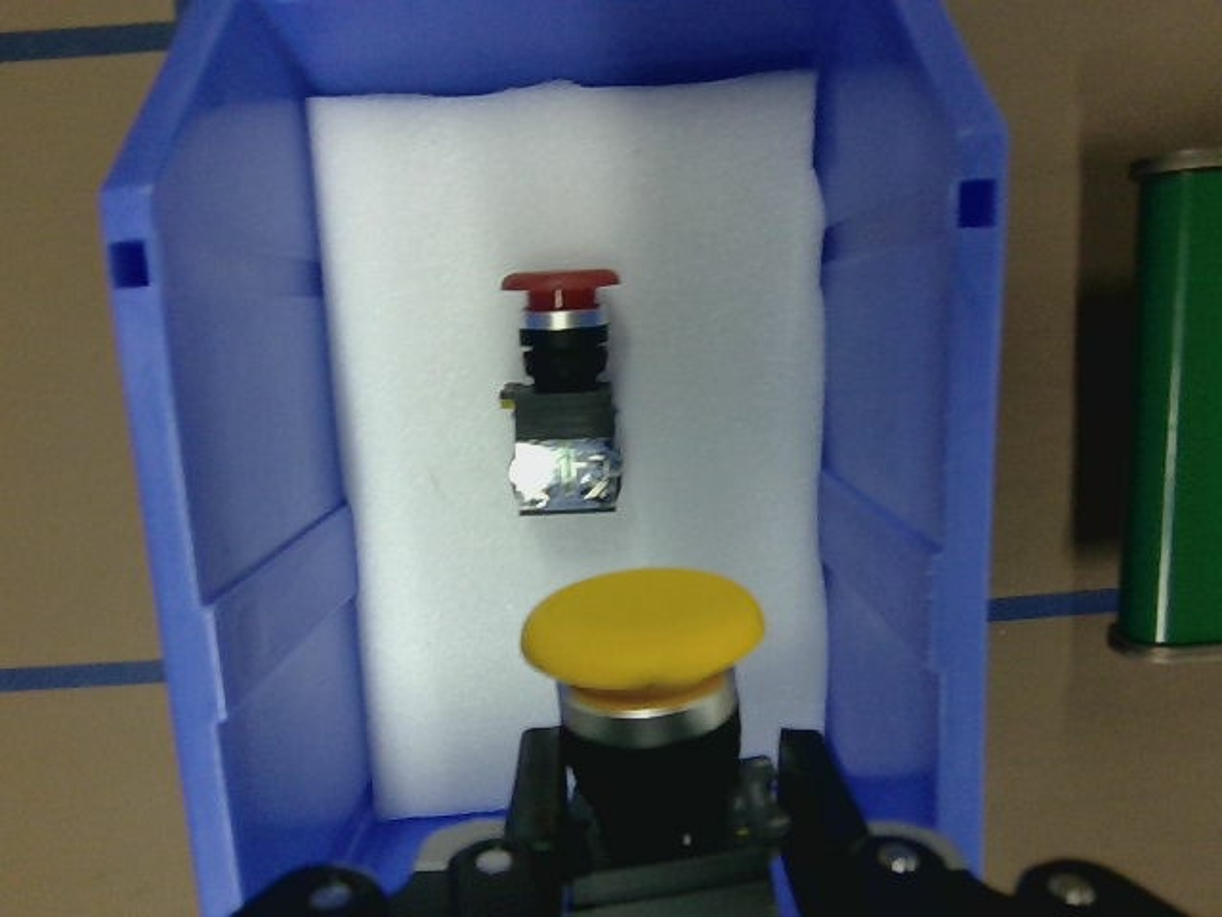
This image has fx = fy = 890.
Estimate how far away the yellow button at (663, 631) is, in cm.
15.0
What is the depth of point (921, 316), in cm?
22.0
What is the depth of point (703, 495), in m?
0.320
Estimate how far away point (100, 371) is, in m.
0.339
